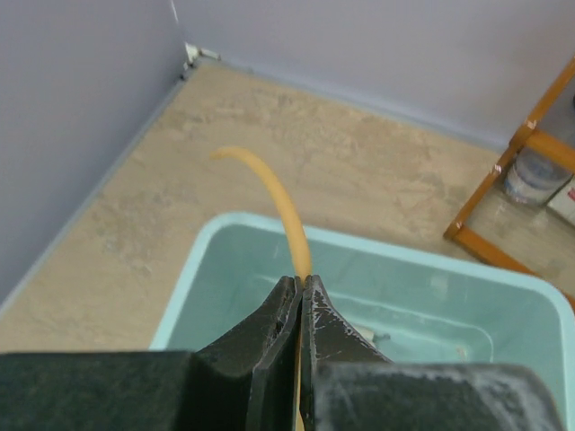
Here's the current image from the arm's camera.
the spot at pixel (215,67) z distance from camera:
609 millimeters
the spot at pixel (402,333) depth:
395 millimeters
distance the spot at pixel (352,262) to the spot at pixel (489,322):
146 millimeters
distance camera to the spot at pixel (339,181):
499 millimeters
